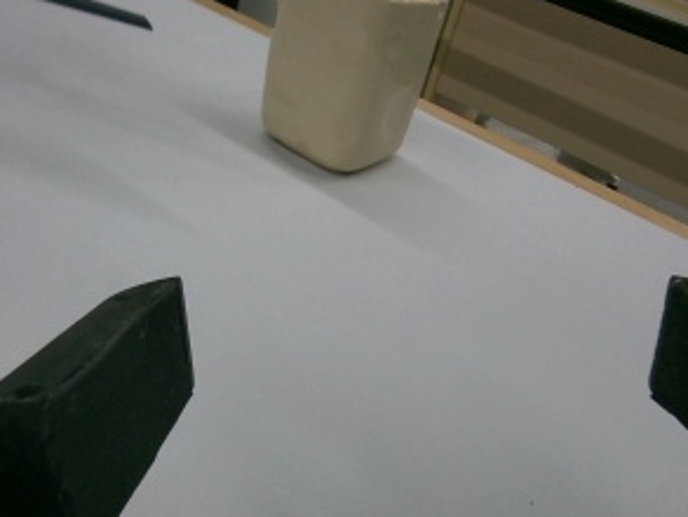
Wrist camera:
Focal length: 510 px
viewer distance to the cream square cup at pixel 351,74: 279 mm
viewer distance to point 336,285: 238 mm
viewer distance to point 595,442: 196 mm
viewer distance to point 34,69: 343 mm
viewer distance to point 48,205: 237 mm
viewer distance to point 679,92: 1149 mm
